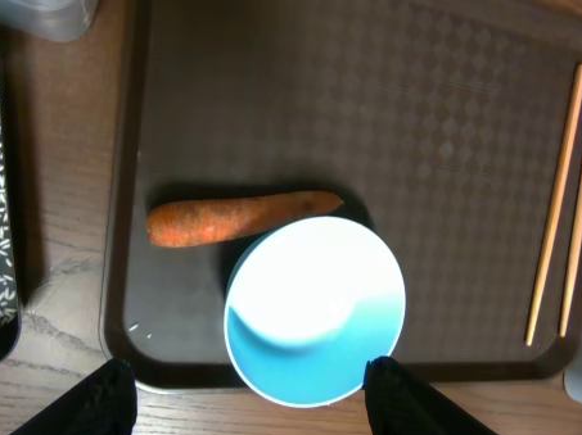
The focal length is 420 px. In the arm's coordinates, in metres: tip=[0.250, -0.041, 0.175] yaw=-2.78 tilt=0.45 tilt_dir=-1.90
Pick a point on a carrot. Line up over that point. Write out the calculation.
Carrot: pixel (188, 223)
Spot straight below the gripper: (163, 251)
Error right in the picture ≈ 0.012 m
Error up in the picture ≈ 0.020 m
Picture right, in the arm's axes = (cos(yaw), sin(yaw)) = (cos(-2.78), sin(-2.78)) = (-0.935, -0.354)
Picture up, in the arm's axes = (-sin(yaw), cos(yaw)) = (0.354, -0.935)
Move = error right × picture right + error up × picture up = 0.012 × (-0.935, -0.354) + 0.020 × (0.354, -0.935) = (-0.004, -0.023) m
New position = tip + move = (0.250, -0.041) + (-0.004, -0.023) = (0.246, -0.064) m
Distance to move = √((-0.004)² + (-0.023)²) = 0.023 m
Lined up before moving (within 0.02 m)? 0.023 ≥ 0.02, so no
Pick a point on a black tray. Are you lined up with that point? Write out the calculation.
Black tray: pixel (386, 102)
Spot straight below the gripper: (163, 251)
Error right in the picture ≈ 0.159 m
Error up in the picture ≈ 0.103 m
Picture right, in the arm's axes = (cos(yaw), sin(yaw)) = (cos(-2.78), sin(-2.78)) = (-0.935, -0.354)
Picture up, in the arm's axes = (-sin(yaw), cos(yaw)) = (0.354, -0.935)
Move = error right × picture right + error up × picture up = 0.159 × (-0.935, -0.354) + 0.103 × (0.354, -0.935) = (-0.112, -0.153) m
New position = tip + move = (0.250, -0.041) + (-0.112, -0.153) = (0.138, -0.194) m
Distance to move = √((-0.112)² + (-0.153)²) = 0.190 m
Lined up (within 0.02 m)? 0.190 ≥ 0.02, so no
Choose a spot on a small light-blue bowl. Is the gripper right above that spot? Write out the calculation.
Small light-blue bowl: pixel (314, 308)
Spot straight below the gripper: (163, 251)
Error right in the picture ≈ 0.107 m
Error up in the picture ≈ -0.047 m
Picture right, in the arm's axes = (cos(yaw), sin(yaw)) = (cos(-2.78), sin(-2.78)) = (-0.935, -0.354)
Picture up, in the arm's axes = (-sin(yaw), cos(yaw)) = (0.354, -0.935)
Move = error right × picture right + error up × picture up = 0.107 × (-0.935, -0.354) + (-0.047) × (0.354, -0.935) = (-0.117, 0.006) m
New position = tip + move = (0.250, -0.041) + (-0.117, 0.006) = (0.133, -0.035) m
Distance to move = √((-0.117)² + 0.006²) = 0.117 m
Lined up (within 0.02 m)? 0.117 ≥ 0.02, so no
